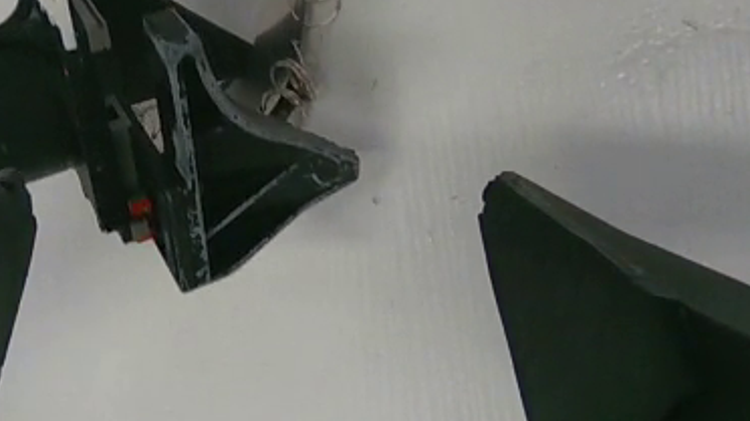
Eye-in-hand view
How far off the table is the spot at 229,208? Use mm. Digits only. 88
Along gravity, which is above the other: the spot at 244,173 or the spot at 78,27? spot at 78,27
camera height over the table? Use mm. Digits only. 300
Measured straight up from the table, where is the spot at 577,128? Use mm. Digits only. 0
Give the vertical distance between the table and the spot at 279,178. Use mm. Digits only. 70
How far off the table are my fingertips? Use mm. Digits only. 181
